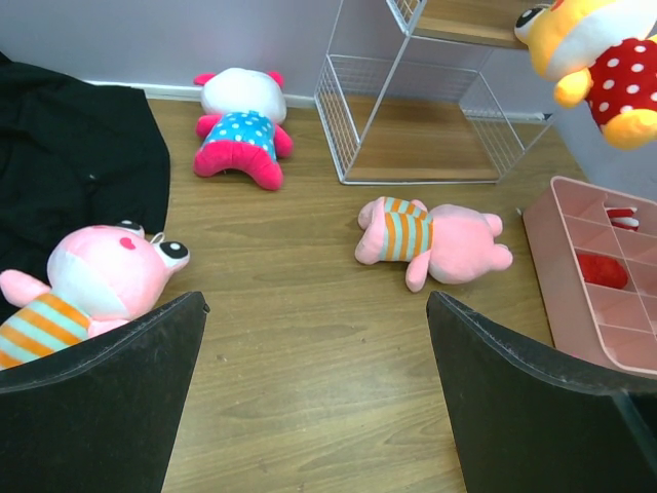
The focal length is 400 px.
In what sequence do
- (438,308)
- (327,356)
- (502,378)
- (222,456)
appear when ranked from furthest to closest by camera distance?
(327,356) → (222,456) → (438,308) → (502,378)

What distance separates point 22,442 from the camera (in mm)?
64

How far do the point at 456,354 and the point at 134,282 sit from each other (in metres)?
0.326

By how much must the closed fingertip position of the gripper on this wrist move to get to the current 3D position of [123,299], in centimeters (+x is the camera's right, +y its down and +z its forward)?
(-18.0, 2.4, 20.9)

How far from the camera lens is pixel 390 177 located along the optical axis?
628mm

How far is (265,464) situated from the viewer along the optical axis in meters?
0.391

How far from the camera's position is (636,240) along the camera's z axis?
25.79 inches

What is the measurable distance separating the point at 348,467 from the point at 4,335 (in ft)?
1.105

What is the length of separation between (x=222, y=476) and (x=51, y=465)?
35.6 centimetres

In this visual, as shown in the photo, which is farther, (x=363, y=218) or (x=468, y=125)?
(x=468, y=125)

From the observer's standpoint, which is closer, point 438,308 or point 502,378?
point 502,378

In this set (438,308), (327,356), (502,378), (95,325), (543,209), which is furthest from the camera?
(543,209)

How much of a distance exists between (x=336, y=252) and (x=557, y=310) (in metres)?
0.324

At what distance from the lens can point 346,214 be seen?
1.902ft

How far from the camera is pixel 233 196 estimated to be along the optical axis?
54.1 centimetres

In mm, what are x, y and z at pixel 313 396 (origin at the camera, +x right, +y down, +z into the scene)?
(-19, 159, 437)

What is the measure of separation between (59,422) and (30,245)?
16.37 inches

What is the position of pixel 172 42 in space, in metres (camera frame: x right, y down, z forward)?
(-0.221, -0.292, 0.556)

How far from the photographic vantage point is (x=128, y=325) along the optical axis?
0.110 meters

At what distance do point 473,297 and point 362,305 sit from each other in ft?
0.562

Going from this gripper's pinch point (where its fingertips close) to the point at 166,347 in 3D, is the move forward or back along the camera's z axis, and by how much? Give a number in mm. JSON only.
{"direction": "back", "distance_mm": 31}

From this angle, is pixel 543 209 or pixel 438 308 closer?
pixel 438 308

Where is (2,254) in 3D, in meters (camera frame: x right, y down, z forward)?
(-0.325, 0.003, 0.393)

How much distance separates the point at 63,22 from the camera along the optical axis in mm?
503

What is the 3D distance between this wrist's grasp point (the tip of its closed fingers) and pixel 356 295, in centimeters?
37.1

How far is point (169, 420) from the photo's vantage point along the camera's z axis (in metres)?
0.119

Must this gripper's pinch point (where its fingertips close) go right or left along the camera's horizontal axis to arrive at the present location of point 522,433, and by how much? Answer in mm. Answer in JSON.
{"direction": "right", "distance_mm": 44}
